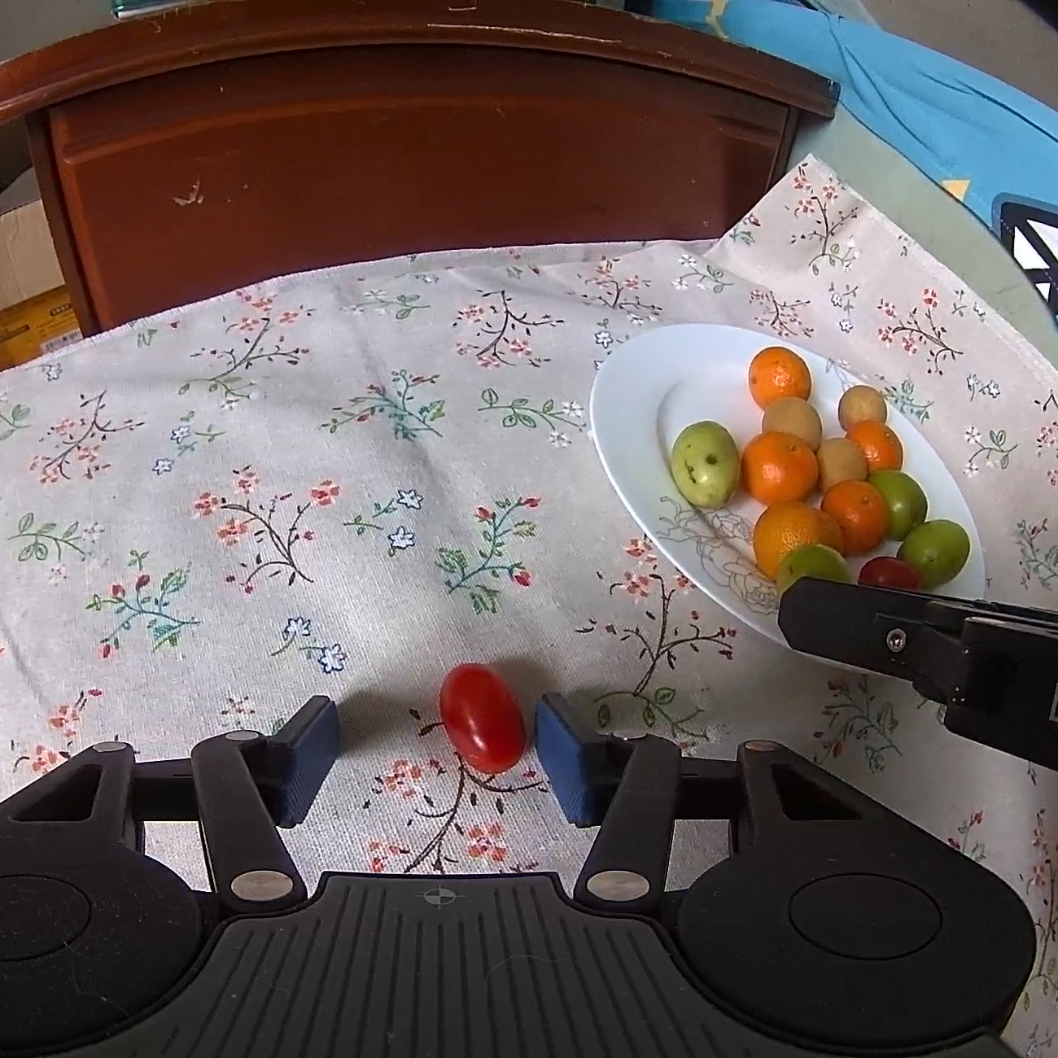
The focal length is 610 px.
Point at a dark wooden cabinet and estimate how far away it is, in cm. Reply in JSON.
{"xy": [408, 171], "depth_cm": 26.7}
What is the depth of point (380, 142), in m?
0.248
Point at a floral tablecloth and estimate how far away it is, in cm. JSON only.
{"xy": [277, 505], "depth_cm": 21.6}
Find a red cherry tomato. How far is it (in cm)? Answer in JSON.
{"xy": [483, 719], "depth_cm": 15.6}
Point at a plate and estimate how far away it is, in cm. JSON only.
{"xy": [627, 406], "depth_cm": 24.3}
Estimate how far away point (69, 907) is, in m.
0.050
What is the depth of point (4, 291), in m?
0.322
